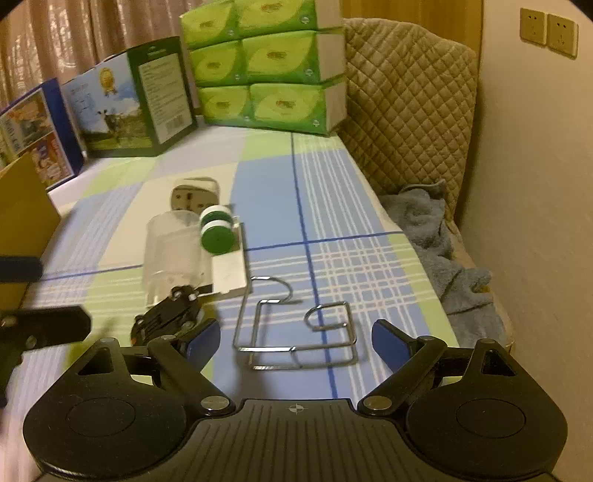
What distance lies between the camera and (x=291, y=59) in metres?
0.320

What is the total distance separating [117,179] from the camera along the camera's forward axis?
0.381 metres

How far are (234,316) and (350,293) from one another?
87 mm

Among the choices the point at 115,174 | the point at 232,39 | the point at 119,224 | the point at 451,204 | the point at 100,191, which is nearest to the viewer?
the point at 119,224

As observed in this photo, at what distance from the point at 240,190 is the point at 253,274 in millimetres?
130

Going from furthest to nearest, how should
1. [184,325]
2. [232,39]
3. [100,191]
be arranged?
[100,191] > [232,39] > [184,325]

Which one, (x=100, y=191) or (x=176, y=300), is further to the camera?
(x=100, y=191)

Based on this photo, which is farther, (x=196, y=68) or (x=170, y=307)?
(x=196, y=68)

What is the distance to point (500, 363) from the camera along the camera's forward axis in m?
0.066

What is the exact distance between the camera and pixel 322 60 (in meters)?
0.310

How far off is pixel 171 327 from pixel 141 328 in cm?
2.7

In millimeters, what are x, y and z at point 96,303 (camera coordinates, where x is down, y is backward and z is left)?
(44, -211, 187)

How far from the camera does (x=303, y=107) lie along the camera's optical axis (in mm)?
371

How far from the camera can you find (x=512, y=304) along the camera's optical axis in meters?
0.576

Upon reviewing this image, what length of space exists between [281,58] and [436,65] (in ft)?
1.256

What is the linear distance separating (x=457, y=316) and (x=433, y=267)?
0.126m

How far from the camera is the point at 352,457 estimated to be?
41 mm

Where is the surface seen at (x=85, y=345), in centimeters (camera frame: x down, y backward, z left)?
(7.6, -18.0, 18.1)

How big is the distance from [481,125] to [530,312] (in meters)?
0.512

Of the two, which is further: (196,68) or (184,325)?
(196,68)

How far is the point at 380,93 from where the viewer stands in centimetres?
49.1

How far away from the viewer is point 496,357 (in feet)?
0.223

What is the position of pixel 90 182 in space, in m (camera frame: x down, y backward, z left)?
(-0.137, -0.395, 0.374)
